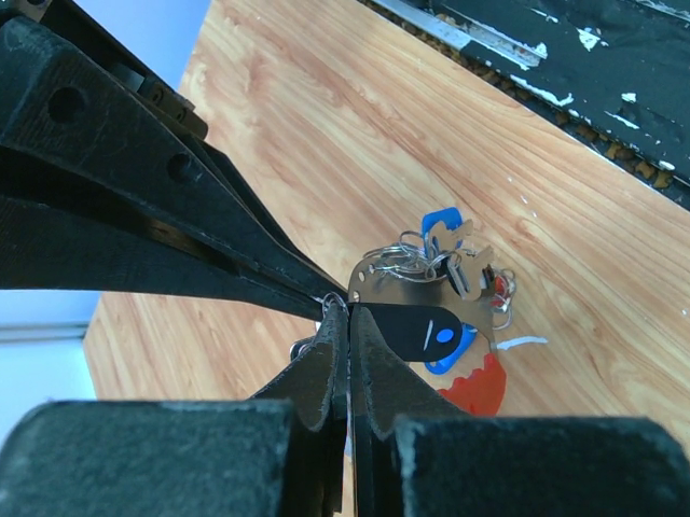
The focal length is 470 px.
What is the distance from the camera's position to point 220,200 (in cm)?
13.1

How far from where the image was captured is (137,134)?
108 mm

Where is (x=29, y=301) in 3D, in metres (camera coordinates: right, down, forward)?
(-0.537, 0.073, 0.800)

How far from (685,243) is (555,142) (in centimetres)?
8.8

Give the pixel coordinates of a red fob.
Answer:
(478, 390)

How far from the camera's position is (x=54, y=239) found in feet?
0.341

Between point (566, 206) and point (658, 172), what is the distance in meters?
0.047

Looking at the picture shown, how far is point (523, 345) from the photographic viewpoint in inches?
10.84

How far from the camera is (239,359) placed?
48.4 centimetres

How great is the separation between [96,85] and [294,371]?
70 millimetres

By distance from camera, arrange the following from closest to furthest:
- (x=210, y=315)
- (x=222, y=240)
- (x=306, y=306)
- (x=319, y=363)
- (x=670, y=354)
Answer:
(x=319, y=363) < (x=222, y=240) < (x=306, y=306) < (x=670, y=354) < (x=210, y=315)

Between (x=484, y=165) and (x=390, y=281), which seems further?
(x=484, y=165)

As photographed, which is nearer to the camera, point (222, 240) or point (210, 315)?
point (222, 240)

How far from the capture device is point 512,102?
291mm

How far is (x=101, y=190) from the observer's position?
0.120 meters

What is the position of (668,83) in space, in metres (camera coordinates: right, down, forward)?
(0.165, -0.089, 0.231)

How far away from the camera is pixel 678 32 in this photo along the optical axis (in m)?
0.228

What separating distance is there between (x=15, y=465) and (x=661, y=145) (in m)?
0.281
